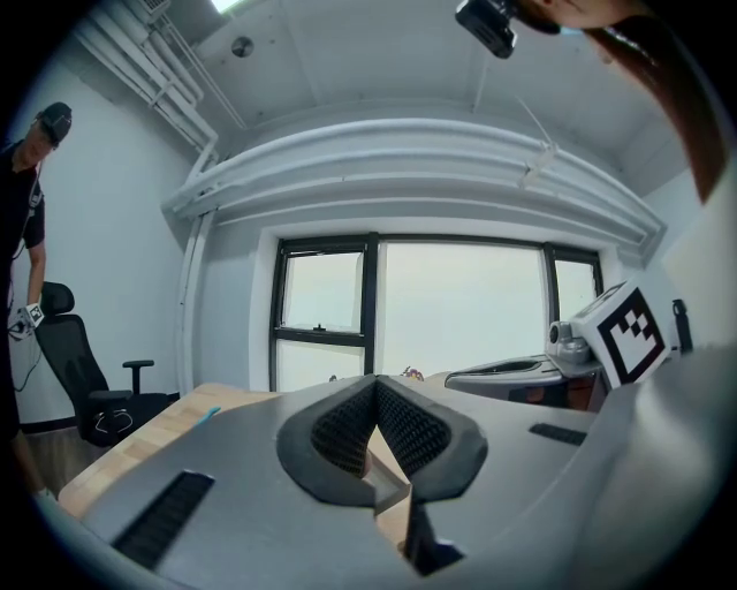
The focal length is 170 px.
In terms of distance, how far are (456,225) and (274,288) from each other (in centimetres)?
162.2

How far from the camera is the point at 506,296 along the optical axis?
1278mm

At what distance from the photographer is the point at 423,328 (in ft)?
4.470

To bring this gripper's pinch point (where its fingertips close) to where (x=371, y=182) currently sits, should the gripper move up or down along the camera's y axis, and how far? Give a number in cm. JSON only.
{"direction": "up", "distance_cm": 83.9}

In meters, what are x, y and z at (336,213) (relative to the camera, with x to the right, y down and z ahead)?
(-0.252, -0.589, 1.215)

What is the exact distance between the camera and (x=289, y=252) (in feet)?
5.098

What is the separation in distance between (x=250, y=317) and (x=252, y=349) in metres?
0.269

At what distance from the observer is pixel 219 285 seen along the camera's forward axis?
52.84 inches

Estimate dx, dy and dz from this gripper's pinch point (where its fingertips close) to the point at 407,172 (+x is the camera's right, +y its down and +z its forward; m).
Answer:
(0.217, -0.800, 0.828)

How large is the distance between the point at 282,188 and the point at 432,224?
1.181 meters

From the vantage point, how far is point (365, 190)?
1187 mm

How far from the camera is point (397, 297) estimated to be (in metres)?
1.420

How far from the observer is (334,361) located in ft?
4.593

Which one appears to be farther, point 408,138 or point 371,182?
point 371,182

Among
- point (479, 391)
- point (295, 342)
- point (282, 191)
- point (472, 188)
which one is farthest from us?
point (295, 342)

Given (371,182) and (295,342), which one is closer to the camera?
(371,182)

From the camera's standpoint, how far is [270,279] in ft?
4.748

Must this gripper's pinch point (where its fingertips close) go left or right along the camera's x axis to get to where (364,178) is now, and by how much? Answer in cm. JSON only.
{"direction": "left", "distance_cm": 5.1}

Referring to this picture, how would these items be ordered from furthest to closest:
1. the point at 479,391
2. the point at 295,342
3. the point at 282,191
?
the point at 295,342 > the point at 282,191 > the point at 479,391

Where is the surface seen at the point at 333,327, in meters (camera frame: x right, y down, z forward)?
(-0.319, 0.300, 1.448)

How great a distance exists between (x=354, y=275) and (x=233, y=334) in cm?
117.6

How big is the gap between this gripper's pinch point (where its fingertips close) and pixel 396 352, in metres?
1.351

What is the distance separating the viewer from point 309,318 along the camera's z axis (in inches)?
58.67

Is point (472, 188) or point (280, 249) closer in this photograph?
point (472, 188)

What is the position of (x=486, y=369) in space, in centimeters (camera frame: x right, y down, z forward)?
(12.4, 8.2, 15.8)

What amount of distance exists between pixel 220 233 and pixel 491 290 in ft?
8.747

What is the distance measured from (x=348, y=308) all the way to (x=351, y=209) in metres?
0.787
